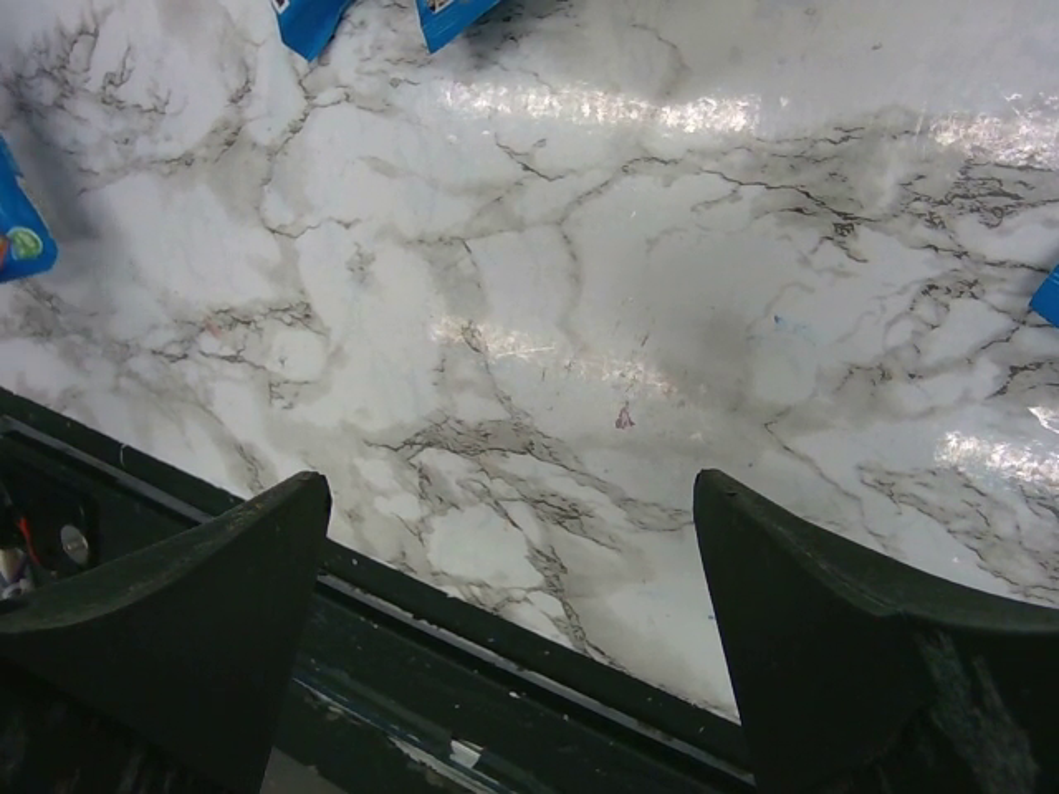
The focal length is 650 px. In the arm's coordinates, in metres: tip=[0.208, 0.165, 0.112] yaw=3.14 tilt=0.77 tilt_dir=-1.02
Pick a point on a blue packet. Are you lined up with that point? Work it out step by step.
Blue packet: pixel (27, 247)
Where the gripper would land if it went straight down: (642, 396)
Offset right in the image ≈ -0.300 m
Offset up in the image ≈ 0.057 m
Image right, in the arm's axes = (cos(yaw), sin(yaw)) = (cos(3.14), sin(3.14)) = (-1.000, 0.002)
Image up, in the arm's axes = (-sin(yaw), cos(yaw)) = (-0.002, -1.000)
Move = offset right × image right + offset up × image up = -0.300 × (-1.000, 0.002) + 0.057 × (-0.002, -1.000) = (0.300, -0.058) m
New position = tip + move = (0.208, 0.165) + (0.300, -0.058) = (0.508, 0.107) m
Distance to move = √(0.300² + (-0.058)²) = 0.306 m
Lined up (within 0.02 m)? 0.306 ≥ 0.02, so no
